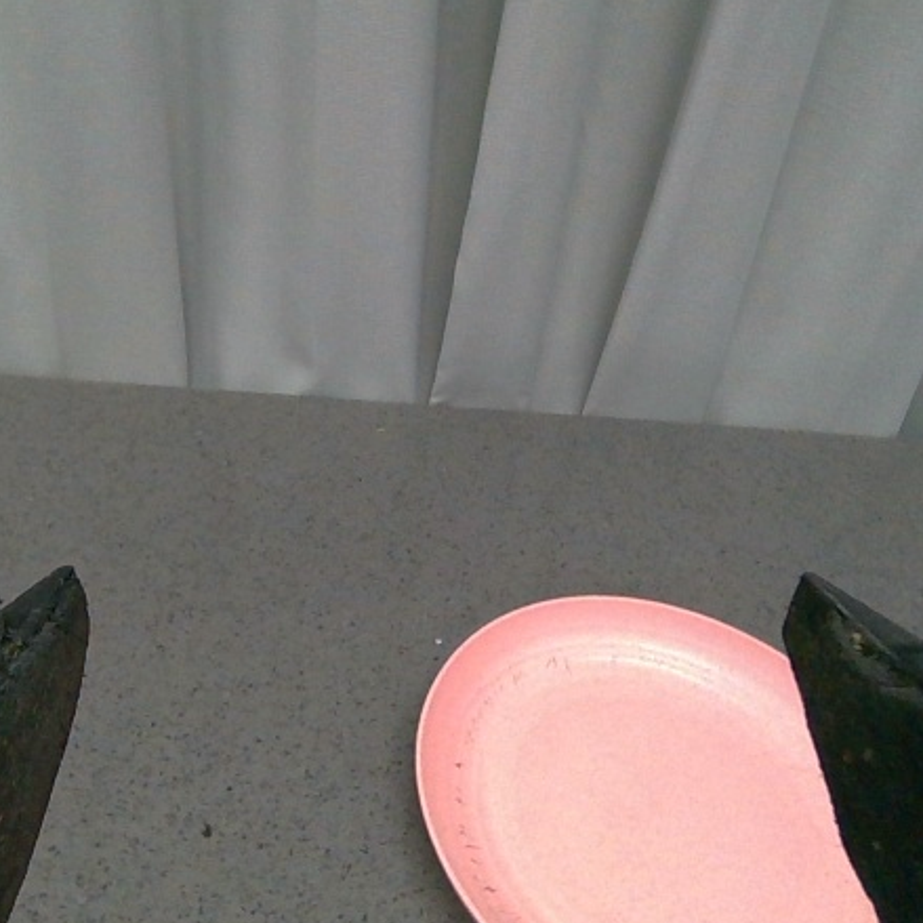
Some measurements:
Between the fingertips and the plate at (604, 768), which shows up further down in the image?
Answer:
the plate at (604, 768)
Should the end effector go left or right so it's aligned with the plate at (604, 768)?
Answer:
right
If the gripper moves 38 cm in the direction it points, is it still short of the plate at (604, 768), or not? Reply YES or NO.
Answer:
NO
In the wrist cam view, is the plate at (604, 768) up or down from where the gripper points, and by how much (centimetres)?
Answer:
down 26.8 cm
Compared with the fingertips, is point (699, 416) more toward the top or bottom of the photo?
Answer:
top
